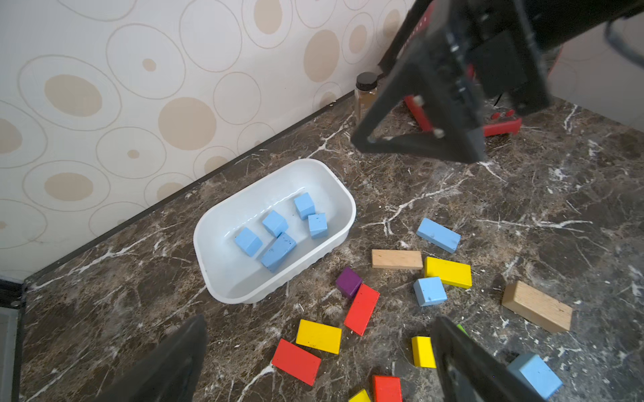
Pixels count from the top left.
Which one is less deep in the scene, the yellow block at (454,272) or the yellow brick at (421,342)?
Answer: the yellow brick
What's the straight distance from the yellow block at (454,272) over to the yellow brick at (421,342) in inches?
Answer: about 4.4in
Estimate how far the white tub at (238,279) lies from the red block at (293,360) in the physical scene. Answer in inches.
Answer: about 5.8in
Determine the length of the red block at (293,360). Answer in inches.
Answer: about 2.3in
